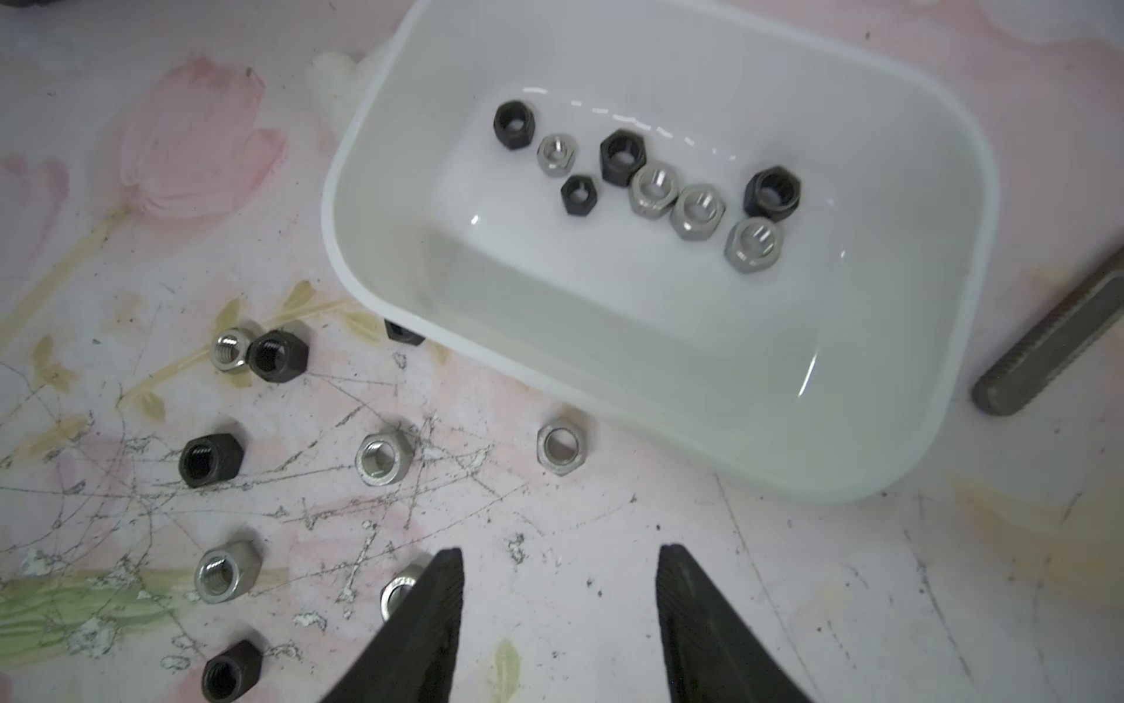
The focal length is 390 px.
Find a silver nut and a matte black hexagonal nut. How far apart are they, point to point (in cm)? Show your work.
Silver nut: at (228, 569), depth ≈ 20.2 cm
Matte black hexagonal nut: at (208, 457), depth ≈ 21.0 cm
Difference across the image ≈ 5.4 cm
Depth difference = 21.0 − 20.2 = 0.8 cm
Straight-line distance = √(difference across the image² + depth difference²) = √(5.4² + 0.8²) = 5.5 cm
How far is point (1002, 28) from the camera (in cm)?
22.7
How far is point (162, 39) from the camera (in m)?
0.260
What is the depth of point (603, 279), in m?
0.215
